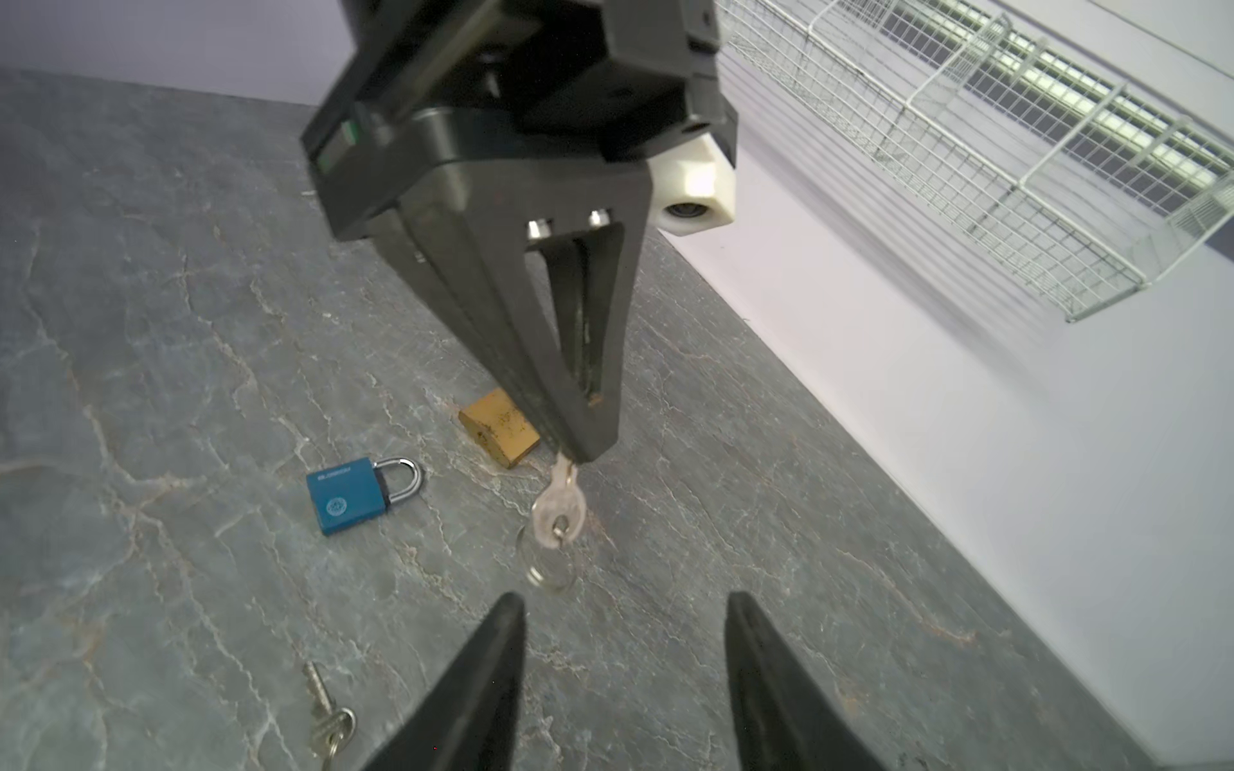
Sliding the small blue padlock over to the small silver key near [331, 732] would move it in the image in this vertical direction: down.
The direction the small blue padlock must move sideways to be horizontally centred in the image is right.
